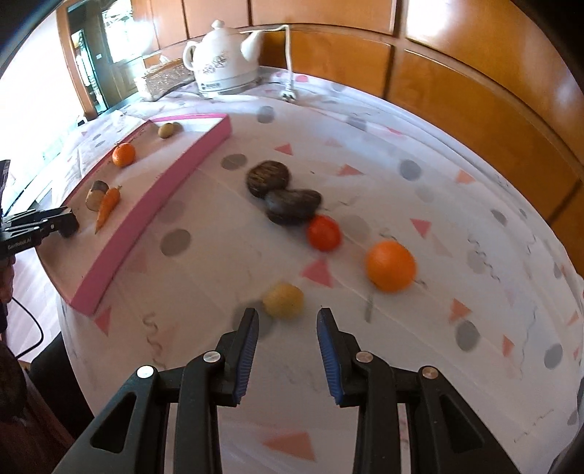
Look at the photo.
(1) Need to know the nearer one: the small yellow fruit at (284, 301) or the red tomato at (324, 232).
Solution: The small yellow fruit is closer to the camera.
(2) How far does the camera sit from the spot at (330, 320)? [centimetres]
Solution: Looks like 10.3 cm.
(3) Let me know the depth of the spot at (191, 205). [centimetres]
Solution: Depth: 21.4 cm.
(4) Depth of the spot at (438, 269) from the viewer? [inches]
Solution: Close to 7.1 in.
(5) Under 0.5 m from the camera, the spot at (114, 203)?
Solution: Yes.
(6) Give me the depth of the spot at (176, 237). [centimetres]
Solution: 19.4 cm from the camera.
